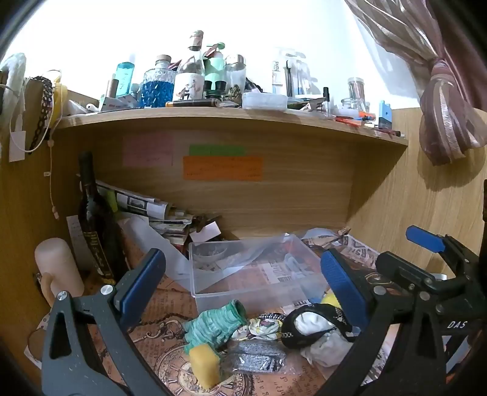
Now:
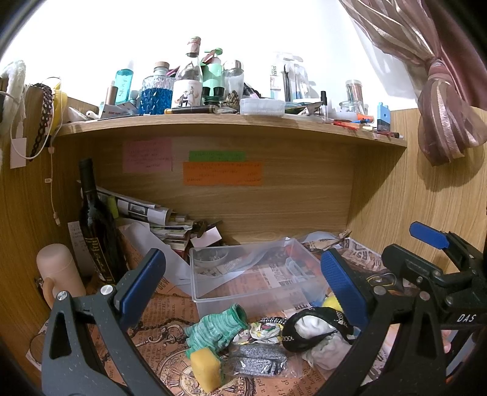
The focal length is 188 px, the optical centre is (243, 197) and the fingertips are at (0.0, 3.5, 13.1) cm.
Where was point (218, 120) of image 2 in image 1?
[220, 114]
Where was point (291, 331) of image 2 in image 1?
[290, 327]
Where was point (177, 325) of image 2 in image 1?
[176, 320]
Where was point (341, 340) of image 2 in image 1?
[340, 337]
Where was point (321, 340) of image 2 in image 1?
[320, 337]
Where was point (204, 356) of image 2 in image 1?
[203, 352]
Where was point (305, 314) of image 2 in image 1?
[305, 310]
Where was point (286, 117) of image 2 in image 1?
[288, 112]
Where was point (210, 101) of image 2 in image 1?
[212, 95]
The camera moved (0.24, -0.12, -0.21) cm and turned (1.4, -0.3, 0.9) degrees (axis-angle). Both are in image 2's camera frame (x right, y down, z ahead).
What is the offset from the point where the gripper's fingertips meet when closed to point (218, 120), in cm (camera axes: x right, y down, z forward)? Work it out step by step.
Same point in image 1: (220, 114)
Lens distortion: small
Without the rotation = (220, 114) rotated by (-1.4, 0.3, -0.9) degrees = (220, 120)
Parallax in x = 220 - 218 = 2 px, too small to triangulate
Depth ~ 25.0 cm
Right of the camera ~ -3.6 cm
Down from the camera ~ -10.9 cm
From the fingertips = (right, down, depth) - fingertips = (-3.6, -10.9, 25.0) - (0.0, 3.5, 13.1) = (-3.6, -14.4, 11.9) cm
Between the fingers? no
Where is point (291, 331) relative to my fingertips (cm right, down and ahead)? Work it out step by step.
Same point in image 1: (290, 327)
Lens distortion: too large to triangulate
Depth ~ 20.3 cm
Right of the camera ~ 6.6 cm
Down from the camera ~ 18.4 cm
From the fingertips = (right, down, depth) - fingertips = (6.6, 18.4, 20.3) - (0.0, 3.5, 13.1) = (6.6, 14.9, 7.2) cm
Between the fingers? no
